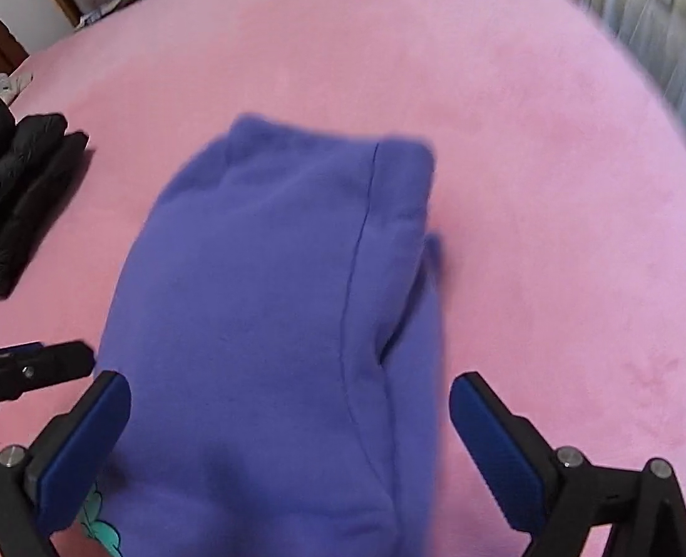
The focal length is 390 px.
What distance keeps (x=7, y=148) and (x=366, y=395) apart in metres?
0.58

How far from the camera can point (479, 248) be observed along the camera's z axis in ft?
0.90

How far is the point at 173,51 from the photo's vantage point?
0.63 m

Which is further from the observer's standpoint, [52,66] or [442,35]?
[52,66]

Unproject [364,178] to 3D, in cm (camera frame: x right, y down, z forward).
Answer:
(1.4, -6.0, 22.6)

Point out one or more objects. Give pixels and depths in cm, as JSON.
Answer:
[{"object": "black jacket", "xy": [1, 201], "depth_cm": 33.8}]

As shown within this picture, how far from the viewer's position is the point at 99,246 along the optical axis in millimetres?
368

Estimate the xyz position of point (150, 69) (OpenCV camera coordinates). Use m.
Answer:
(-0.376, -0.424, 0.615)

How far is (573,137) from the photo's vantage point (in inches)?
11.80

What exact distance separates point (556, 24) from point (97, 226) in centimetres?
66.9

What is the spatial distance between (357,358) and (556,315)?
0.480 feet

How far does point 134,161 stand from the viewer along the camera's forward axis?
447 mm

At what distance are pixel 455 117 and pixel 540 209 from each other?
0.13 metres

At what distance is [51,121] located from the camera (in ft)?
1.29

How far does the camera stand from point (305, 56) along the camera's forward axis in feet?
1.54

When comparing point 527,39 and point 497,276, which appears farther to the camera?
point 527,39

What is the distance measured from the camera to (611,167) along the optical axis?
27.7 centimetres

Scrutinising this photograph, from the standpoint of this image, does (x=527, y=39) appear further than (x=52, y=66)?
No
